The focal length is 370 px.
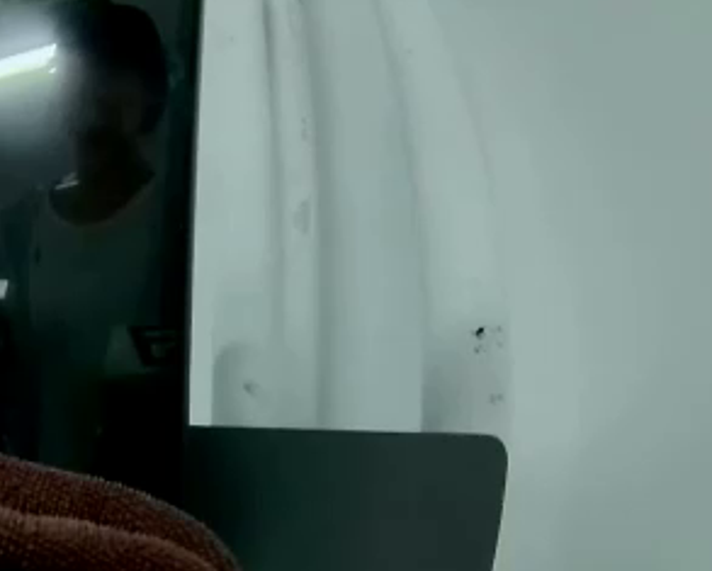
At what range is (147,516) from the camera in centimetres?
6.1

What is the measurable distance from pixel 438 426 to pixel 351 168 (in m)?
0.268

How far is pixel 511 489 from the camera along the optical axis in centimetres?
31.6

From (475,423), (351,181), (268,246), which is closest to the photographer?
(475,423)

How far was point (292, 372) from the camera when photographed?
32.3 centimetres

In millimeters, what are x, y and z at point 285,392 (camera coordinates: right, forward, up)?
(-60, 316, -93)

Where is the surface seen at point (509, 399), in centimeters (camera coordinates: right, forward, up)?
(14.5, 34.0, -9.6)

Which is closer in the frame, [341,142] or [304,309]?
[304,309]

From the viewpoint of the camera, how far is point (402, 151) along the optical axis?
42.1 cm

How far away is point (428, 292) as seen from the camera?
0.364m

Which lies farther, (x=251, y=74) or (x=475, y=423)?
(x=251, y=74)

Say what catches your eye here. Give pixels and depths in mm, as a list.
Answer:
- rust-red terry cloth [86,567]: 43 mm

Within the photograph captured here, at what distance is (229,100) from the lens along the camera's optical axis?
344 mm

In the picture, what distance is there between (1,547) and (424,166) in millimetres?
424

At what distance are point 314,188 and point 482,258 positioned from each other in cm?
16.9

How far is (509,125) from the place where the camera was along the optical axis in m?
0.434

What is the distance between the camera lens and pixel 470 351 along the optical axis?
333 millimetres

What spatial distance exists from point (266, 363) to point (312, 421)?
0.222 ft
